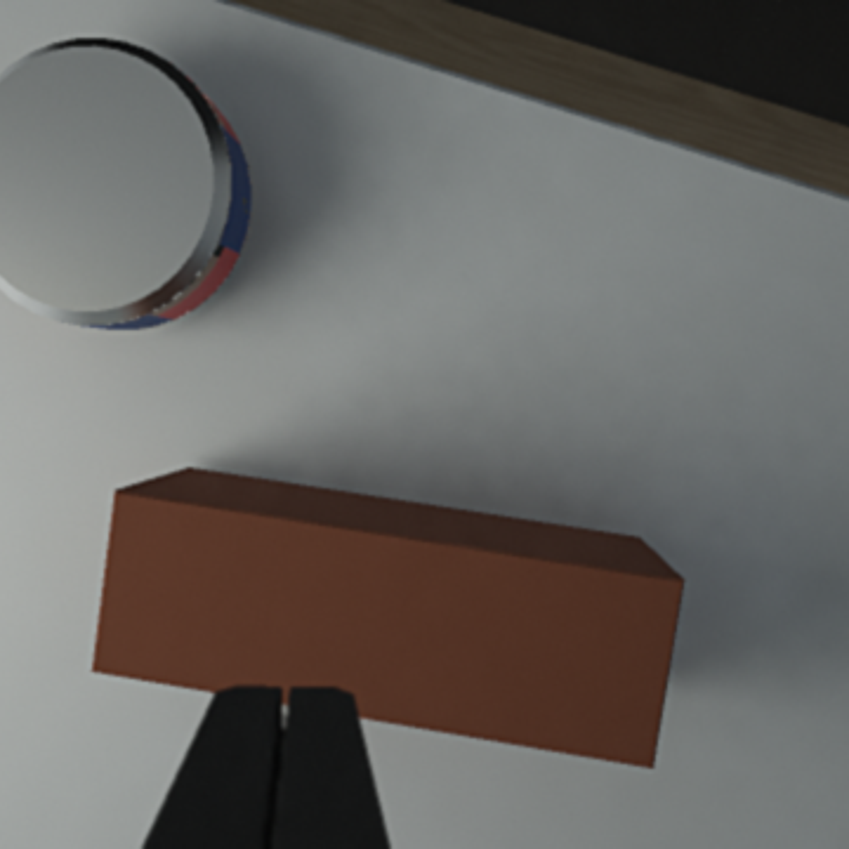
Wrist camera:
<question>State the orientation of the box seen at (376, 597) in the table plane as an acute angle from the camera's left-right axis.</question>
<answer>8 deg</answer>
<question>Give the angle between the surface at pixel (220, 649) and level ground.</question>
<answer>0 deg</answer>
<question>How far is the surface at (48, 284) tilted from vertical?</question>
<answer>90 deg</answer>
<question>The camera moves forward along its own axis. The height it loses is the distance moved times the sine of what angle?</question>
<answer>86 deg</answer>
